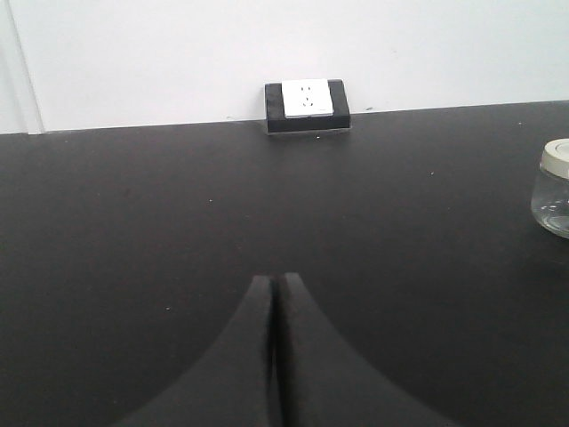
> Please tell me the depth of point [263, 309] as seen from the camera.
Approximately 95 mm.
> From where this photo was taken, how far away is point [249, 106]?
Approximately 829 mm.
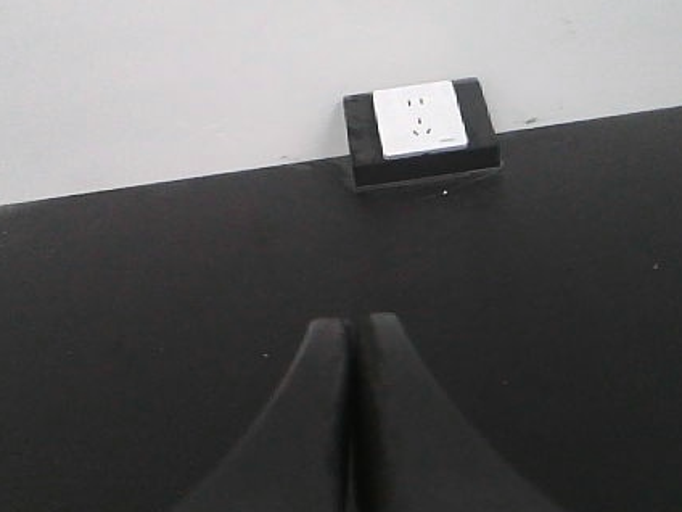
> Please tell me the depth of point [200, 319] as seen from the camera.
Approximately 601 mm.
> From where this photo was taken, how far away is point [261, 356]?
Approximately 552 mm.
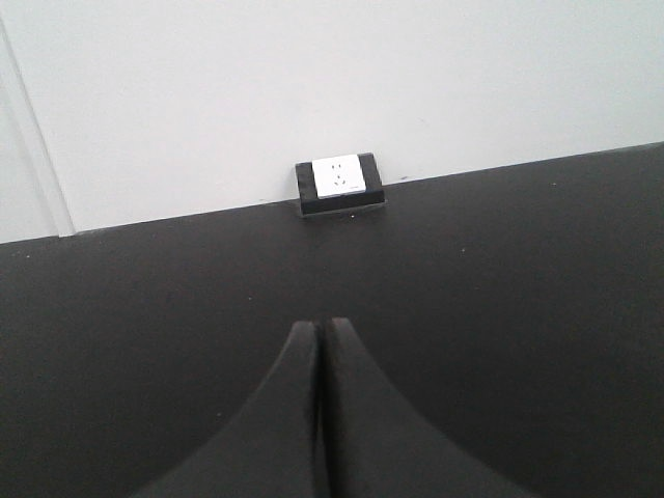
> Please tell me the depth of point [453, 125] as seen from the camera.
Approximately 924 mm.
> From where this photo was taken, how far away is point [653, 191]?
Approximately 774 mm.
